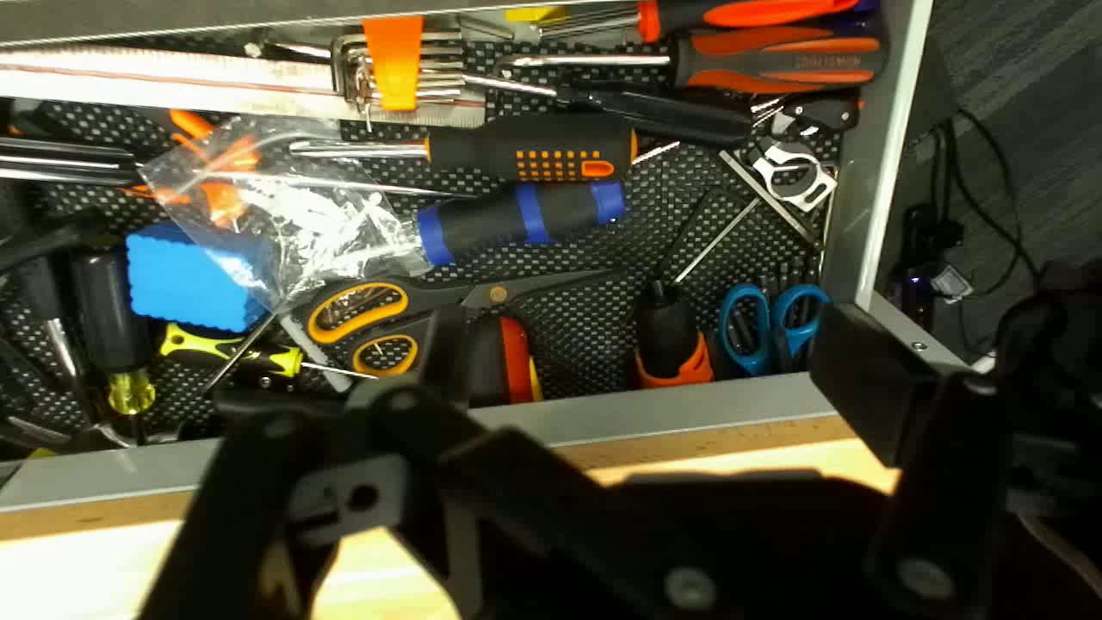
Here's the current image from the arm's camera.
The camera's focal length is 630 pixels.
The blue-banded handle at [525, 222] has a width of 3.3cm.
